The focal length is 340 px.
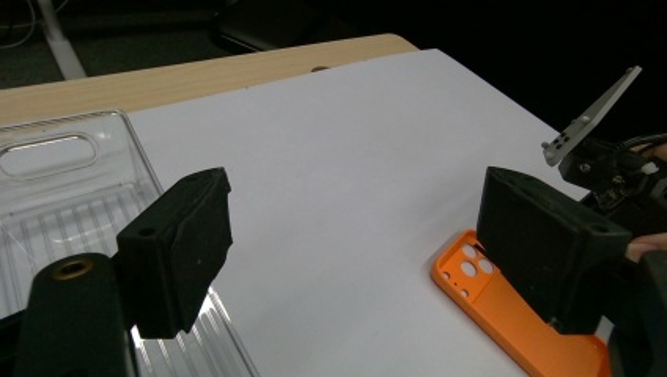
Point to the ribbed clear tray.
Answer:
[71, 195]

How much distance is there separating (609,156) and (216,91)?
394 millimetres

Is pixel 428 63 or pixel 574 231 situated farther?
pixel 428 63

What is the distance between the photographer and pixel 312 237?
29.2cm

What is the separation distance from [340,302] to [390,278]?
5.0 centimetres

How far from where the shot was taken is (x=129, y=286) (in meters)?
0.069

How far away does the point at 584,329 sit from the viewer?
75mm

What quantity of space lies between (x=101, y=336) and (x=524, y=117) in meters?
0.603

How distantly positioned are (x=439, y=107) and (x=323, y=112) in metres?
0.182

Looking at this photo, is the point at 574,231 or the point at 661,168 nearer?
the point at 574,231

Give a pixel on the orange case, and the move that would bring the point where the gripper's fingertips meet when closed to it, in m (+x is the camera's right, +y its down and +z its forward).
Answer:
[504,313], offset (0.136, 0.104, 0.177)

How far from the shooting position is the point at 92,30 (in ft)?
4.767

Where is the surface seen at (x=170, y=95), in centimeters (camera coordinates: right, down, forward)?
(-18.8, -10.9, 39.4)

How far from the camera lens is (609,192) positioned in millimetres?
246

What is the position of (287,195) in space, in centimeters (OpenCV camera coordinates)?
(-4.2, 0.6, 31.5)

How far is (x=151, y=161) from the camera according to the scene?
30.3 centimetres

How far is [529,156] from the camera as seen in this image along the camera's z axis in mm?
462

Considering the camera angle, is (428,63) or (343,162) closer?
(343,162)

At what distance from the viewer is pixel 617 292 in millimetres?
68
